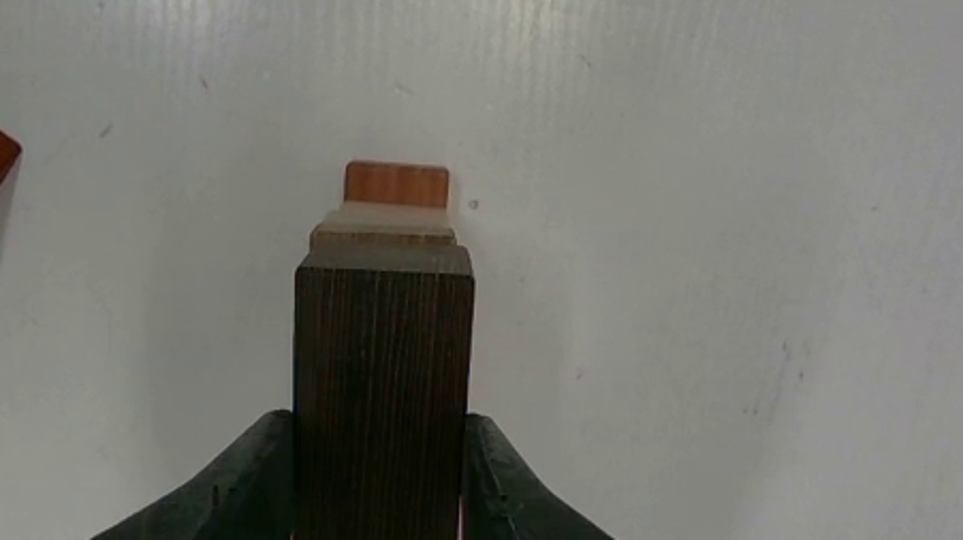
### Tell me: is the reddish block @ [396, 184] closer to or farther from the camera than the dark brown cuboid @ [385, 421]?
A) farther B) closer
A) farther

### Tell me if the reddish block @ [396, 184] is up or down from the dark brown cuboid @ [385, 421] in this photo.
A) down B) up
B) up

